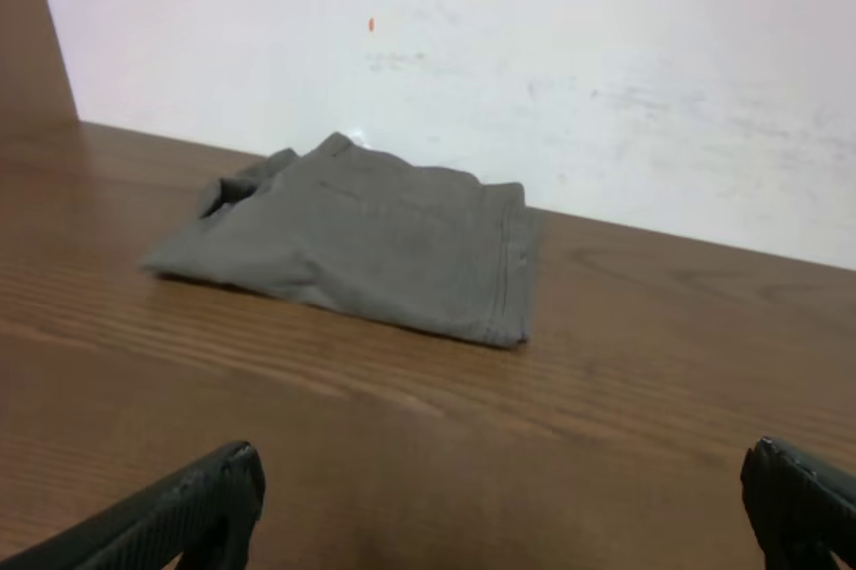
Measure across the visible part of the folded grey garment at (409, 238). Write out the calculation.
Physical span ≈ 29.2 cm
Opposite edges: (204, 194), (535, 266)
Apparent span = √((535 − 204)² + (266 − 194)²) = 339 px
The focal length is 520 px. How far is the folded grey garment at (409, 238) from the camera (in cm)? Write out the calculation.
Depth = focal length × physical span / apparent span = 520 × 29.2 / 339 = 44.8 cm
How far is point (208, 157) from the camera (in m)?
0.584
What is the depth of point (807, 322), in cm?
49.7
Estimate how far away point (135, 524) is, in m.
0.063
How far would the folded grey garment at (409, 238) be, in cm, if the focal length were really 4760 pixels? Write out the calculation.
Depth = focal length × physical span / apparent span = 4760 × 29.2 / 339 = 410.0 cm
